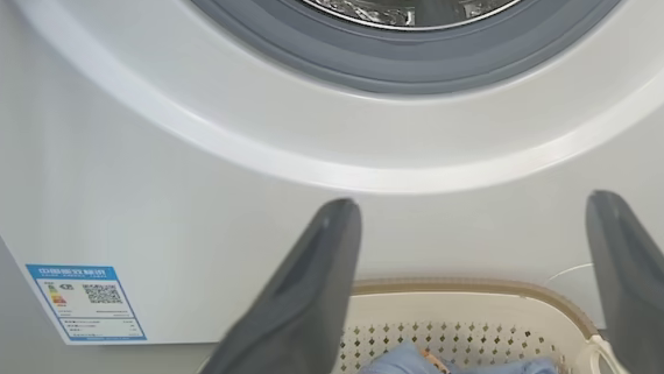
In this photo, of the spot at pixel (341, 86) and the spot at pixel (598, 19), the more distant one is the spot at pixel (341, 86).
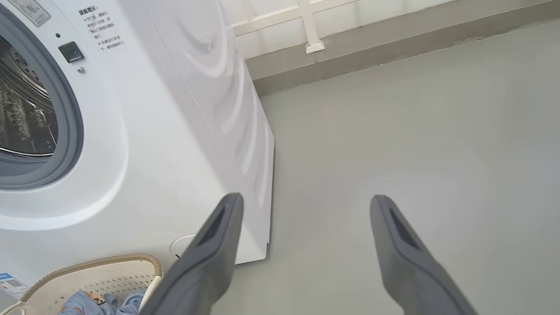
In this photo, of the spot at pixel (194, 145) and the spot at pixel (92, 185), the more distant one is the spot at pixel (92, 185).
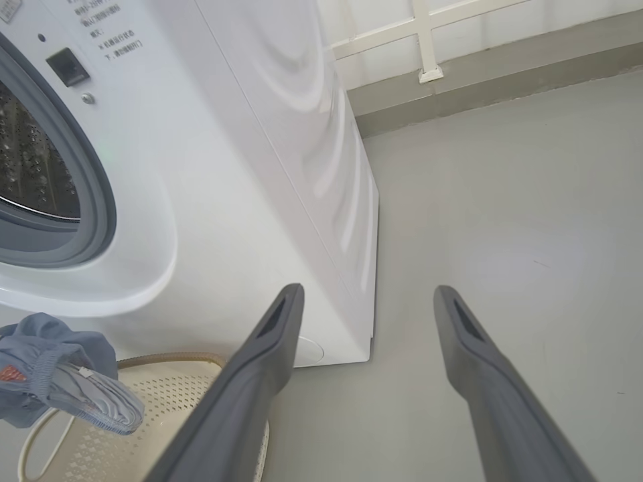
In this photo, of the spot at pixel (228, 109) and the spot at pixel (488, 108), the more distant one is the spot at pixel (488, 108).
